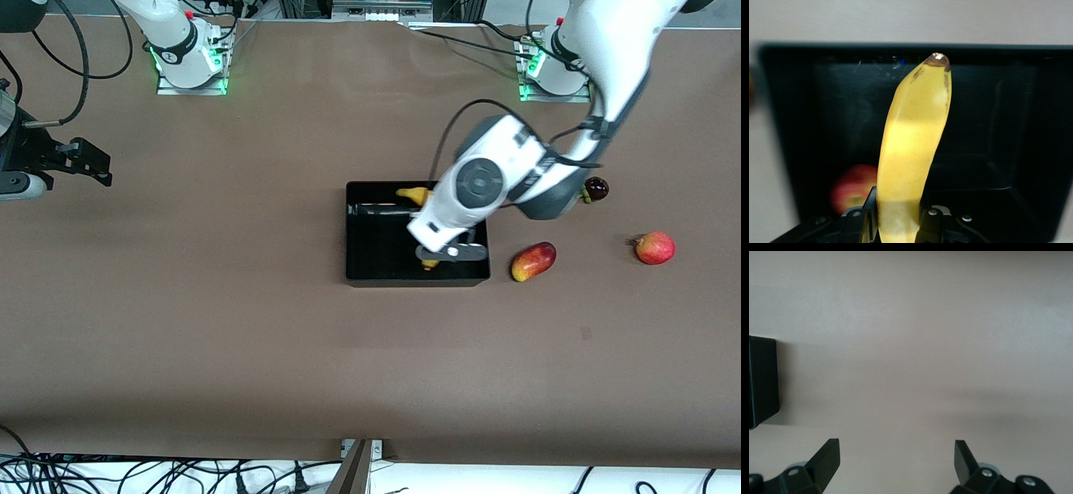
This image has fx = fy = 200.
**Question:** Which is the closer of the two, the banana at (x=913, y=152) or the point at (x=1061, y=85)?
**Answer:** The banana at (x=913, y=152).

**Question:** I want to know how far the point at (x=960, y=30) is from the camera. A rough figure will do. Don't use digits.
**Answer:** Twenty-five centimetres.

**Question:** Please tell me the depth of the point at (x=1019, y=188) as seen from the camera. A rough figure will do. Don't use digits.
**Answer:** Thirty-two centimetres.

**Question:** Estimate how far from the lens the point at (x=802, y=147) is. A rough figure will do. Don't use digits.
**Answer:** Twenty-four centimetres.

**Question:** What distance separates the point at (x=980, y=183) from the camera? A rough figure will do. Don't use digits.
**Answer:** Thirty-three centimetres.

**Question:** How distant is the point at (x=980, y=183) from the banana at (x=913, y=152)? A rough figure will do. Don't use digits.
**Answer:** Twenty-six centimetres.

